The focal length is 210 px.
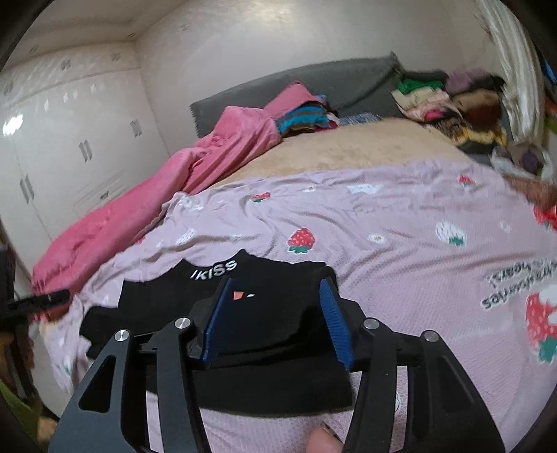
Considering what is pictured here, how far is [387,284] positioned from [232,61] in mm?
2492

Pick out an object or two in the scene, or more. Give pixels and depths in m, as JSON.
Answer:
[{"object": "grey headboard cushion", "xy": [313, 83], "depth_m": 1.590}]

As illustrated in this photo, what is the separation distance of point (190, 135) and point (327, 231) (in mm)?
2591

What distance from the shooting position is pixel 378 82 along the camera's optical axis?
4.551ft

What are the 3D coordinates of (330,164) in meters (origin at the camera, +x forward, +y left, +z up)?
(0.768, -0.204, 0.245)

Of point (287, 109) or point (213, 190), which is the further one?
point (287, 109)

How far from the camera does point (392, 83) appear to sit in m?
1.349

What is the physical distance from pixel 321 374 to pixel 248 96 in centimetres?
221.3

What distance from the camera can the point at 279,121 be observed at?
1.483 meters

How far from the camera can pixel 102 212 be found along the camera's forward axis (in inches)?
30.46

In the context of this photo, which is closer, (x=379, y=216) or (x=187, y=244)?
(x=379, y=216)

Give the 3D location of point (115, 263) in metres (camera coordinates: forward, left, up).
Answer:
(0.512, 0.494, -0.104)

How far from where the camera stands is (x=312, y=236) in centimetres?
39.9

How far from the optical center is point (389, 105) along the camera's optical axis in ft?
4.769

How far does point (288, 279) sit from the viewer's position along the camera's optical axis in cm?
29.8

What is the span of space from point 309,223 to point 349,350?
1.241ft

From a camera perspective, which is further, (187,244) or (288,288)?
(187,244)

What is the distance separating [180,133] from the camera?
93.98 inches
